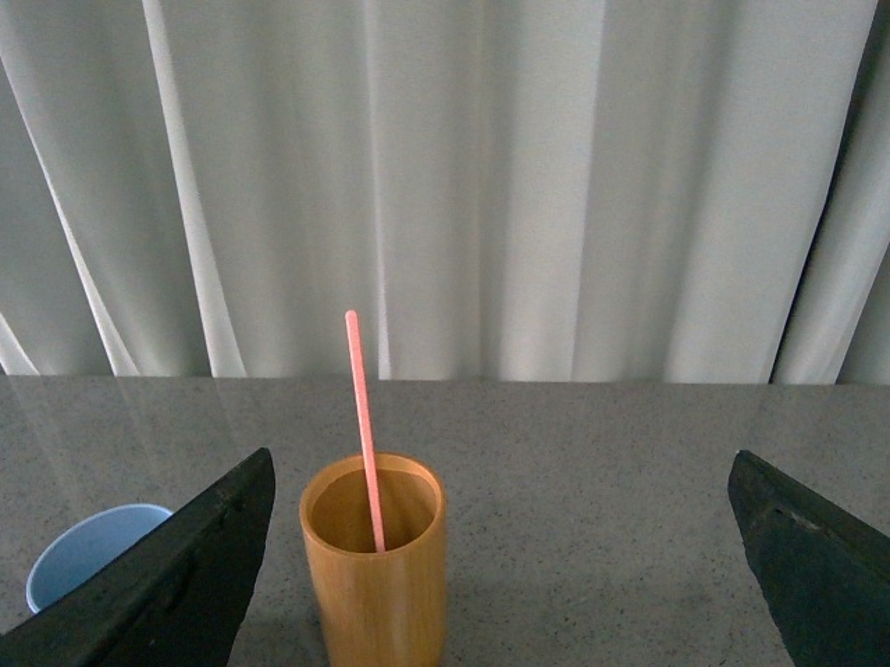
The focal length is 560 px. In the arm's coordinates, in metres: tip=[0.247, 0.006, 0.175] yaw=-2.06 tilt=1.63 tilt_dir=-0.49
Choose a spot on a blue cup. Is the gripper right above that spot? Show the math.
Blue cup: at (103, 535)
Going straight down, the gripper lands: below the image
Gap right in the image ~ -0.224 m
Gap up in the image ~ 0.166 m
Image right, in the arm's axes = (cos(yaw), sin(yaw)) = (cos(-2.06), sin(-2.06)) = (-0.470, -0.883)
Image up, in the arm's axes = (-sin(yaw), cos(yaw)) = (0.883, -0.470)
Move = gap right * image right + gap up * image up = -0.224 * (-0.470, -0.883) + 0.166 * (0.883, -0.470) = (0.252, 0.120) m
New position = tip + move = (0.247, 0.006) + (0.252, 0.120) = (0.499, 0.126) m
Distance to move = sqrt(0.252**2 + 0.120**2) = 0.279 m
Lined up (within 0.02 m)? 0.279 >= 0.02, so no
